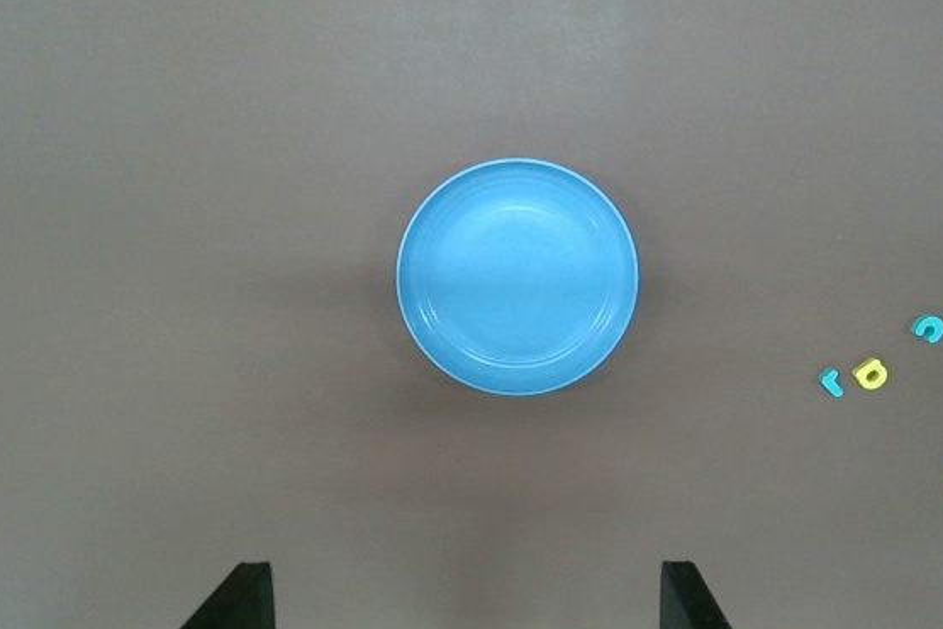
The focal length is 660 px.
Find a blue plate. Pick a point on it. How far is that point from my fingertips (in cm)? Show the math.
Where the fingertips would meet: at (469, 576), depth ≈ 16.4 cm
Blue plate: at (518, 256), depth ≈ 55.1 cm
Ahead = object depth - fingertip depth = 55.1 - 16.4 = 38.7 cm
Right of the fingertips ≈ 1.7 cm
Down from the fingertips ≈ -12.2 cm
Straight-line distance = √(ahead² + right² + down²) = √(38.7² + 1.7² + (-12.2)²) = 40.6 cm
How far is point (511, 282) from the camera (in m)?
0.557
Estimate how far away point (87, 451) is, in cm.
60.6
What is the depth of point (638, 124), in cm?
52.8
